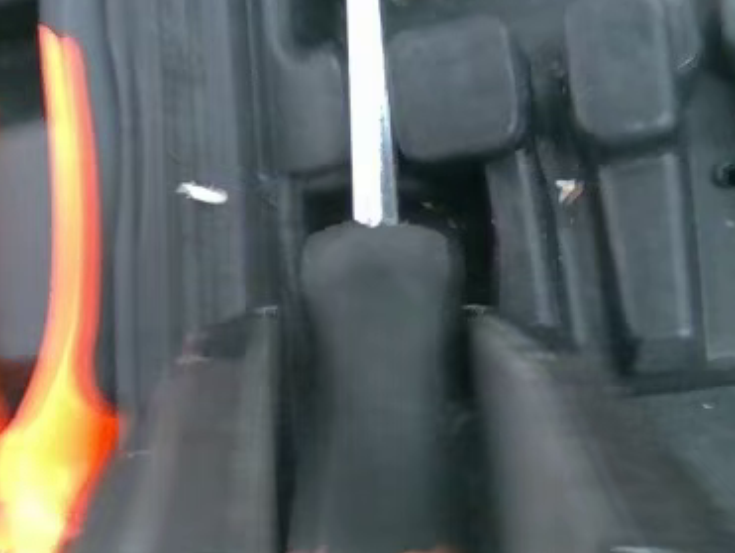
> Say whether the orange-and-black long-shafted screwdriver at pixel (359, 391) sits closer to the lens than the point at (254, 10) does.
Yes.
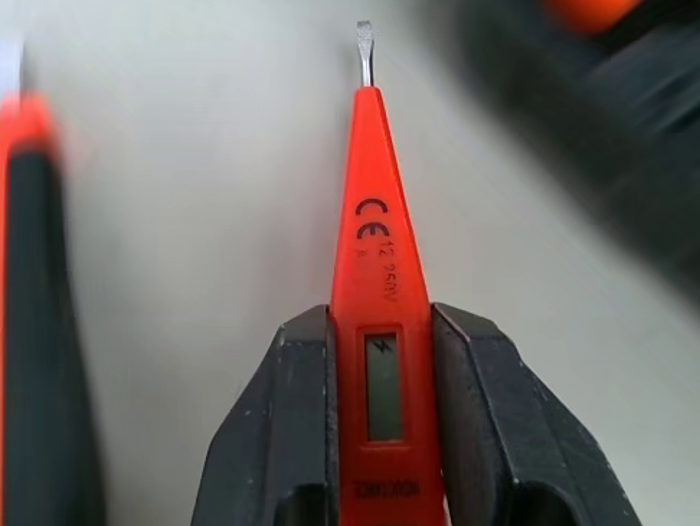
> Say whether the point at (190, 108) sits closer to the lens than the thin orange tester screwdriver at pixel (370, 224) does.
No.
